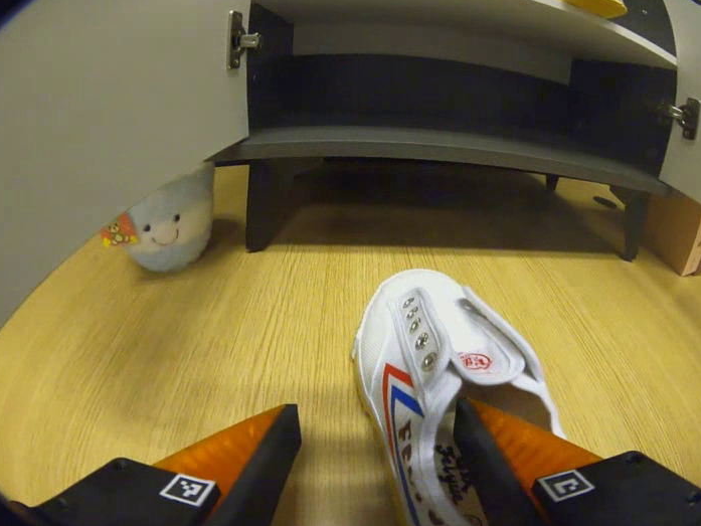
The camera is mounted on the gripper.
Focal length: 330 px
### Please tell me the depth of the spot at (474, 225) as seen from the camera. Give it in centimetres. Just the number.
37.2

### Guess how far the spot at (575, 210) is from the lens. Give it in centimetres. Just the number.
42.8

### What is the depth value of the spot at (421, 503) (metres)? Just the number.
0.093

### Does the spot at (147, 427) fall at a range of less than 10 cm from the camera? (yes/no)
no

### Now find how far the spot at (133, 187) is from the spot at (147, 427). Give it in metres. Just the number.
0.169

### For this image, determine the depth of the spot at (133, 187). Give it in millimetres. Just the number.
128

